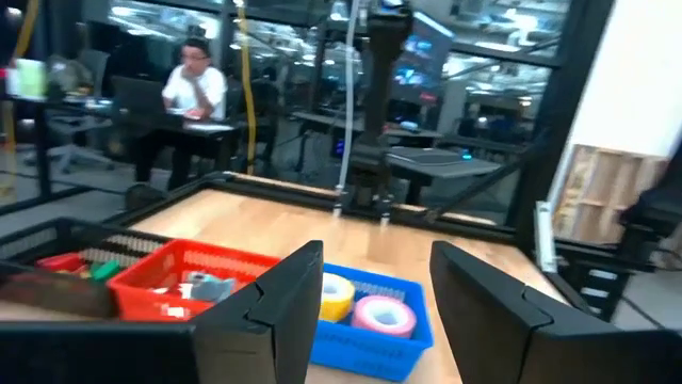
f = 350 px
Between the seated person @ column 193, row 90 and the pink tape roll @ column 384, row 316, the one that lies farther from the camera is the seated person.
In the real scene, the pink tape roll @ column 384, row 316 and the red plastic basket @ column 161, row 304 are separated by 0.21 meters, point to point.
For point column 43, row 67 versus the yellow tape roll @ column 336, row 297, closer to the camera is the yellow tape roll @ column 336, row 297.
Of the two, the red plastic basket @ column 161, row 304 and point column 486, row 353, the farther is the red plastic basket @ column 161, row 304.
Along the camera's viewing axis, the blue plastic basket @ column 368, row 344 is 0.31 meters out.
